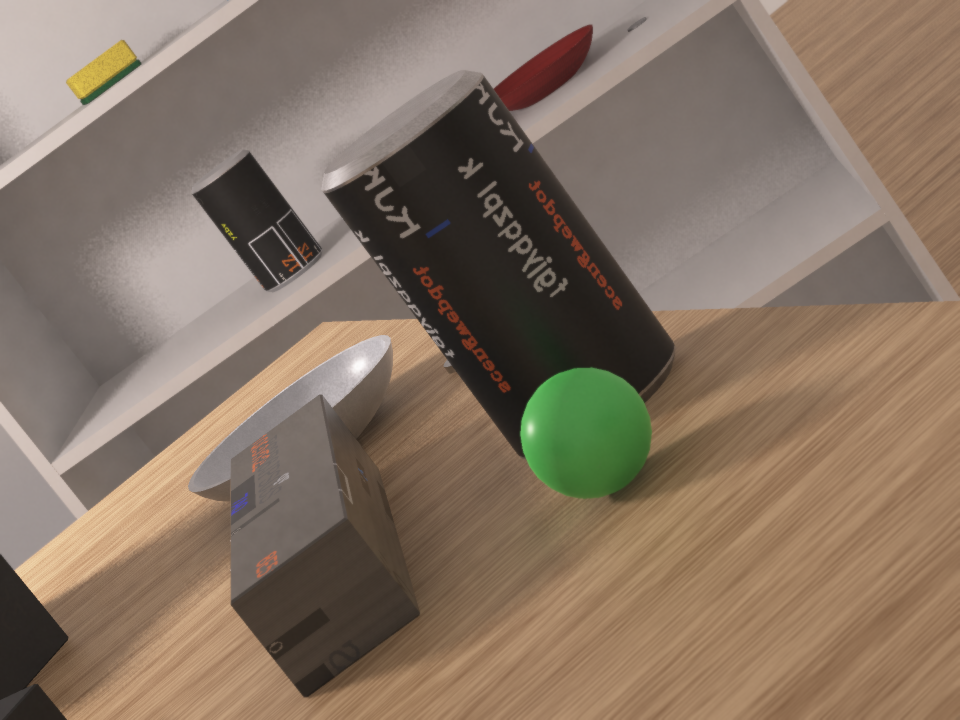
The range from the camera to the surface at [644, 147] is 7.1 ft.
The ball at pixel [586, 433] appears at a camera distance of 2.1 ft.
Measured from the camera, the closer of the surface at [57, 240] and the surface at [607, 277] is the surface at [607, 277].
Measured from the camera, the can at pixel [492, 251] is 2.3 ft away.
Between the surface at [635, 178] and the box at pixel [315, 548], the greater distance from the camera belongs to the surface at [635, 178].
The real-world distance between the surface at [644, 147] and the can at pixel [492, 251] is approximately 4.9 ft.
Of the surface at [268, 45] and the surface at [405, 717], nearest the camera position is the surface at [405, 717].
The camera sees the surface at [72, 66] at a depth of 7.0 ft.
